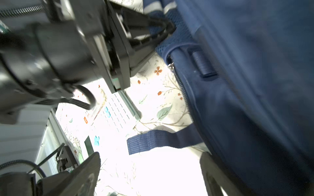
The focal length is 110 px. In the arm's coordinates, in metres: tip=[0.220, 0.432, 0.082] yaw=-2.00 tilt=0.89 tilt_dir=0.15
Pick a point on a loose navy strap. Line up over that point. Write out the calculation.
Loose navy strap: at (161, 140)
Spot straight below the gripper: (176, 146)
Gap right in the picture ≈ -0.018 m
Gap up in the picture ≈ 0.006 m
Picture right, in the arm's axes = (cos(yaw), sin(yaw)) = (cos(-2.00), sin(-2.00)) = (-0.416, -0.909)
Picture up, in the arm's axes = (-sin(yaw), cos(yaw)) = (0.909, -0.416)
Move = gap right × picture right + gap up × picture up = -0.018 × (-0.416, -0.909) + 0.006 × (0.909, -0.416) = (0.013, 0.014) m
New position = tip + move = (0.220, 0.432) + (0.013, 0.014) = (0.233, 0.446) m
Length of the move = √(0.013² + 0.014²) = 0.019 m
Lined up already (within 0.02 m)? 0.019 < 0.02, so yes
